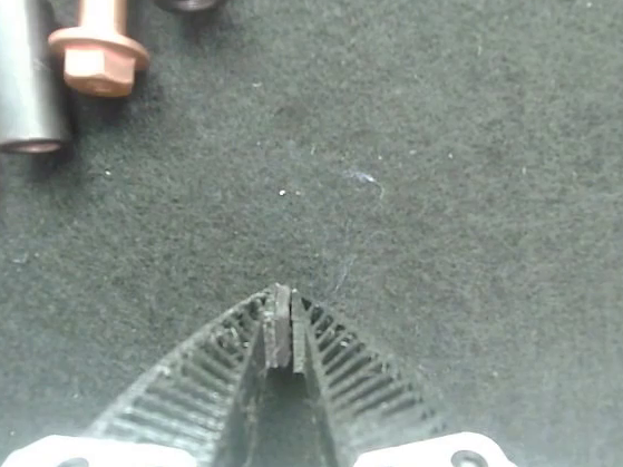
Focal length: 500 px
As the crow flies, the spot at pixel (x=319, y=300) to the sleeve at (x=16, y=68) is 9 centimetres.
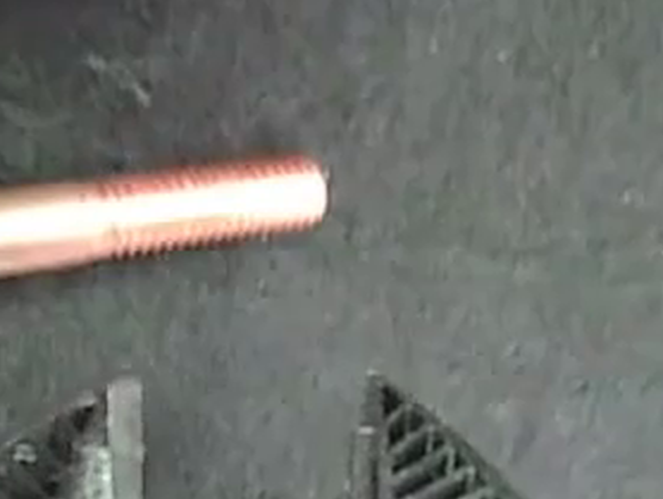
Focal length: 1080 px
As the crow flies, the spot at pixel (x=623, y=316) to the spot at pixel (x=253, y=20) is 8 centimetres.
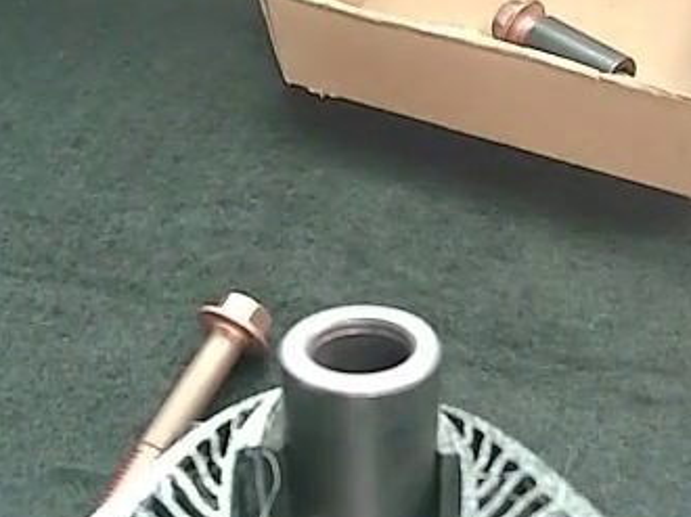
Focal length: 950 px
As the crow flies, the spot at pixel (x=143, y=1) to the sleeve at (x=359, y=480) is 32 centimetres.
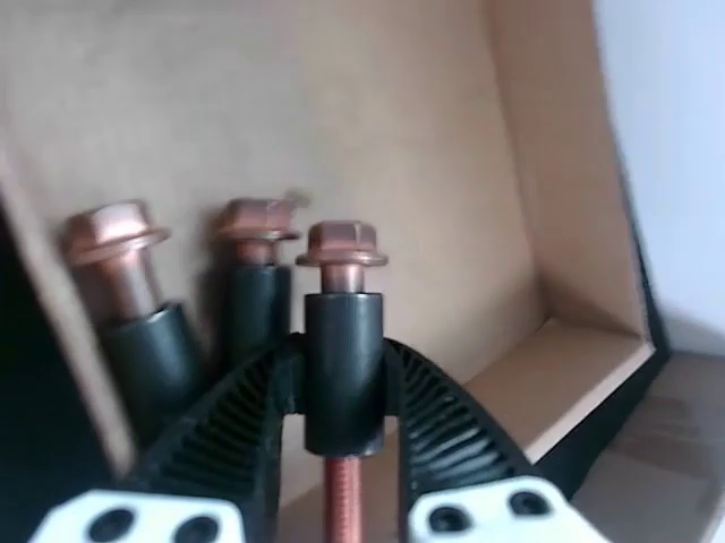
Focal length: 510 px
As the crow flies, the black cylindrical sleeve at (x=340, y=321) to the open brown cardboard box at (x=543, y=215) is 11 centimetres.
